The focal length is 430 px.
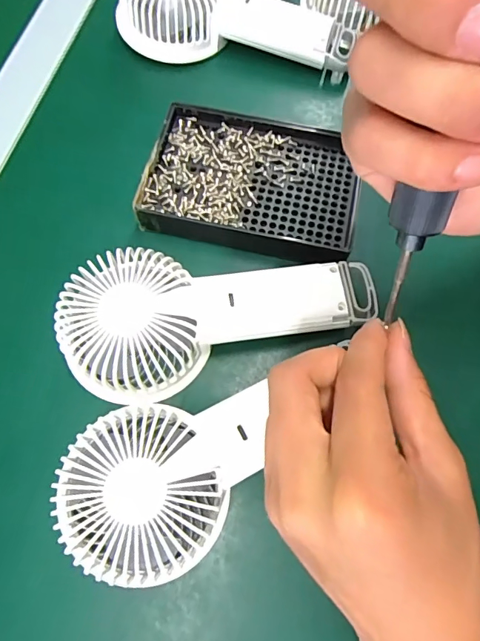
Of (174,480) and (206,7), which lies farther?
(206,7)

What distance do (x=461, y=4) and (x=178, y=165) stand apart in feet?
0.690

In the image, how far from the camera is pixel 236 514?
237mm

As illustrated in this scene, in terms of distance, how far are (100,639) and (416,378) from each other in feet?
0.663

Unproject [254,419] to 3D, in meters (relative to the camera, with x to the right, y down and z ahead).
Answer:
(0.008, 0.051, 0.225)

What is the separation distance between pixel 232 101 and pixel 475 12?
256 mm

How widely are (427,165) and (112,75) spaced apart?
0.961ft

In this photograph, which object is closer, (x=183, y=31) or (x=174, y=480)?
(x=174, y=480)

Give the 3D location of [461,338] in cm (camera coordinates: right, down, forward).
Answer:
(13.6, 1.1, 26.5)

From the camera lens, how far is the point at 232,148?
294 mm

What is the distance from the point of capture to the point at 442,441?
172mm

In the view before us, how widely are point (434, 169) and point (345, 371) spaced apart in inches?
3.18

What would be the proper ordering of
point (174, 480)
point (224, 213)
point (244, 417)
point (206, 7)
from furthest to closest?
point (206, 7)
point (224, 213)
point (244, 417)
point (174, 480)

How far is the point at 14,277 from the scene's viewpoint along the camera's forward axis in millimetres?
279

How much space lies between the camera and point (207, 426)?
222 mm

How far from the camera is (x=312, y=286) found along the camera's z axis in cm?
24.9

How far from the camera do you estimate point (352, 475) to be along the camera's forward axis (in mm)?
139

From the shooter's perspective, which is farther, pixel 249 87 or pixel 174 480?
pixel 249 87

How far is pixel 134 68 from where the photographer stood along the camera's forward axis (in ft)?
1.103

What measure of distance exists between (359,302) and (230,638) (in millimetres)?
190

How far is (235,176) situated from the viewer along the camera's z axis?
28.7cm

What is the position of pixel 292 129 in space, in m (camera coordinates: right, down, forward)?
(0.036, -0.130, 0.294)

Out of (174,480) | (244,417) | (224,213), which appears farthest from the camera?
(224,213)
